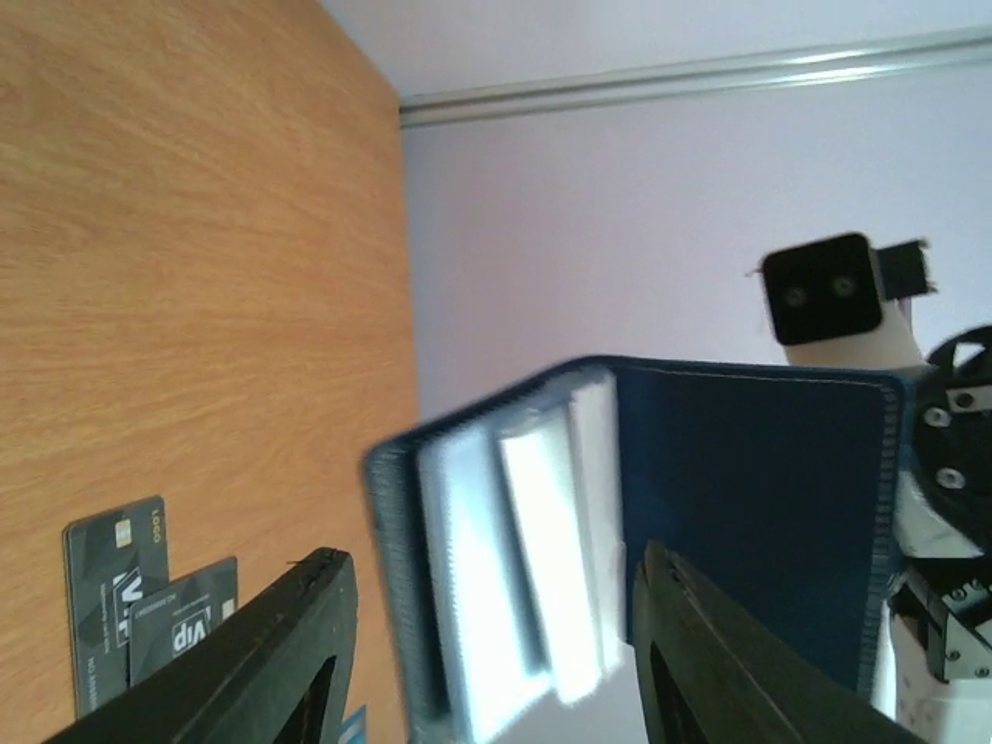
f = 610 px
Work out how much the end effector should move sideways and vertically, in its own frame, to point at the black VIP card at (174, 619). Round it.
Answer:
To center the black VIP card at (174, 619) on the tool axis, the gripper moves 16 centimeters to the left and 17 centimeters down.
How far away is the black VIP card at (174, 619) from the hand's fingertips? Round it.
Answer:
The gap between the jaw tips and the black VIP card at (174, 619) is about 27 centimeters.
